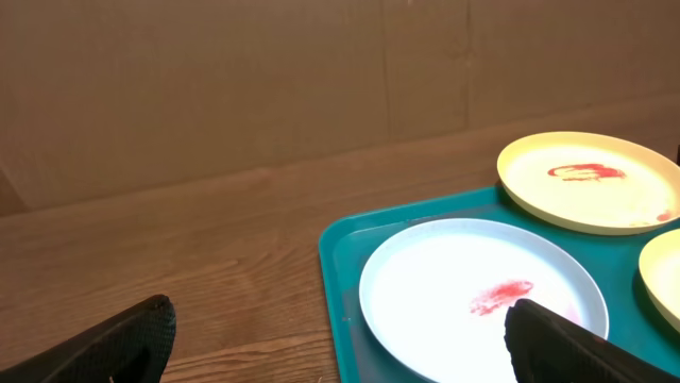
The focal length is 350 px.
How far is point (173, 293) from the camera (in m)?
0.360
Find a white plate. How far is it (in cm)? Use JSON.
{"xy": [452, 270], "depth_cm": 32.4}
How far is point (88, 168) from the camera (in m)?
0.571
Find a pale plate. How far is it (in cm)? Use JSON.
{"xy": [660, 256], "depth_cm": 28.9}
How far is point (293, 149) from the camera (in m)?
0.608
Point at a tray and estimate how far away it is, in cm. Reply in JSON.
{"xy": [643, 334], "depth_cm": 24.7}
